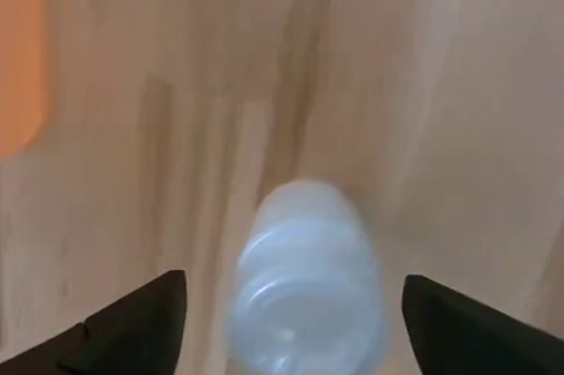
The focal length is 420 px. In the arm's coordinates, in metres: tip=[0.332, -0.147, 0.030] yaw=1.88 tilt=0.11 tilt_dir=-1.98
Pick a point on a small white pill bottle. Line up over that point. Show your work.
Small white pill bottle: at (306, 297)
Spot straight below the gripper: (301, 295)
Error right in the picture ~ 0.001 m
Error up in the picture ~ 0.012 m
Picture right, in the arm's axes = (cos(yaw), sin(yaw)) = (cos(1.88), sin(1.88)) = (-0.304, 0.953)
Picture up, in the arm's axes = (-sin(yaw), cos(yaw)) = (-0.953, -0.304)
Move = error right * picture right + error up * picture up = 0.001 * (-0.304, 0.953) + 0.012 * (-0.953, -0.304) = (-0.012, -0.003) m
Target = tip + move = (0.332, -0.147) + (-0.012, -0.003) = (0.320, -0.150) m
Distance to move = sqrt((-0.012)**2 + (-0.003)**2) = 0.012 m
Lined up before the move (within 0.02 m)? 0.012 < 0.02, so yes
